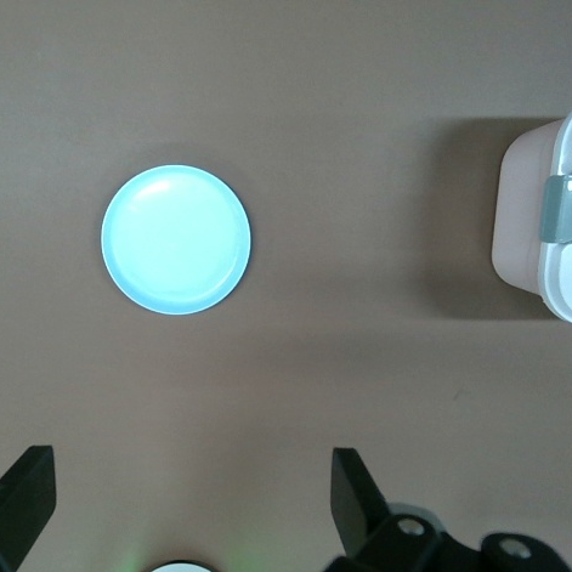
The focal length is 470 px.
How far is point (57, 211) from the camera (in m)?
0.594
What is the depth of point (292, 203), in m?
0.598
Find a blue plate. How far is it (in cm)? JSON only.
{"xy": [176, 239], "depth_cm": 60.1}
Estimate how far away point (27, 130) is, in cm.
57.5
